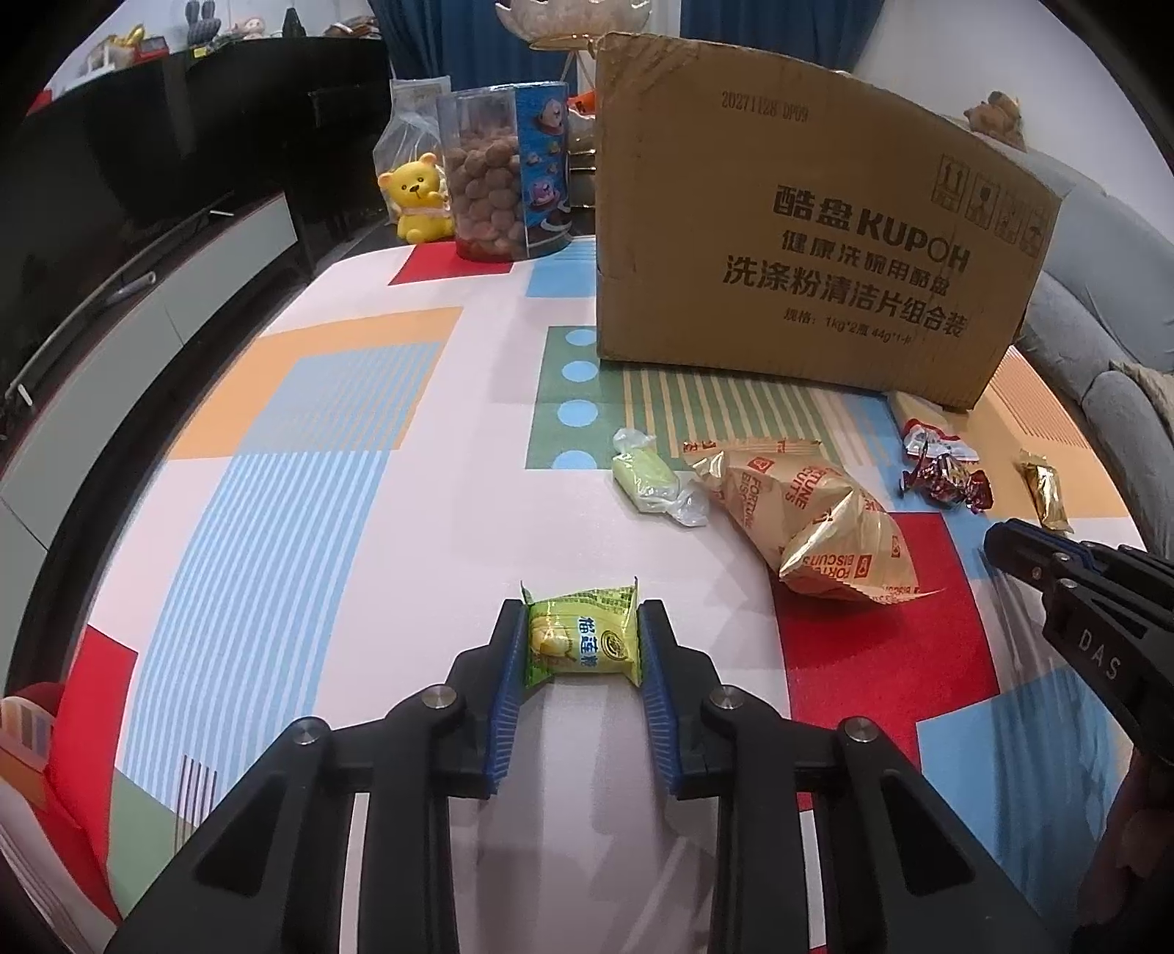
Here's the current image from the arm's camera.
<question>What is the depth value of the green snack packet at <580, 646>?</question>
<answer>Approximately 11.0 centimetres</answer>
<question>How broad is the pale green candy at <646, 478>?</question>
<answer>Approximately 1.8 centimetres</answer>
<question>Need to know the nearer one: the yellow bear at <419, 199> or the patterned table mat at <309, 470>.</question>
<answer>The patterned table mat</answer>
